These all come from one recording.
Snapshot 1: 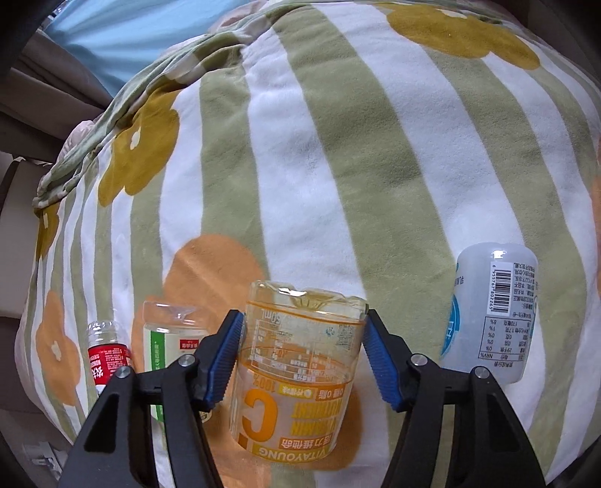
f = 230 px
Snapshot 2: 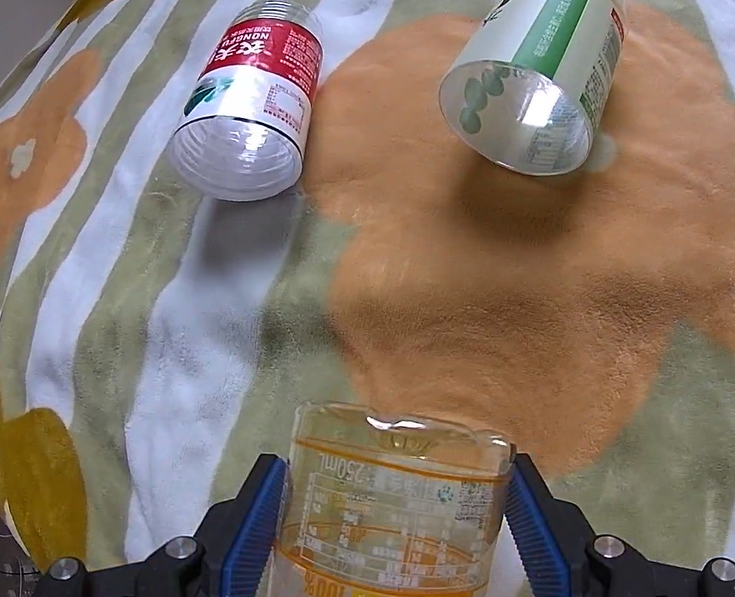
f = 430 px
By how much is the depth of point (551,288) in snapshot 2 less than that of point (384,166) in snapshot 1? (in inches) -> 1
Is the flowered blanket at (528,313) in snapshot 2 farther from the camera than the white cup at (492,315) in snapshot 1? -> Yes.
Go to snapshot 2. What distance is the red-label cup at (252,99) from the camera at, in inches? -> 7
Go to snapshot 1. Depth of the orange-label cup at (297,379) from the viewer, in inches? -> 3
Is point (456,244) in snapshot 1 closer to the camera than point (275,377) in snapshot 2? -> Yes.
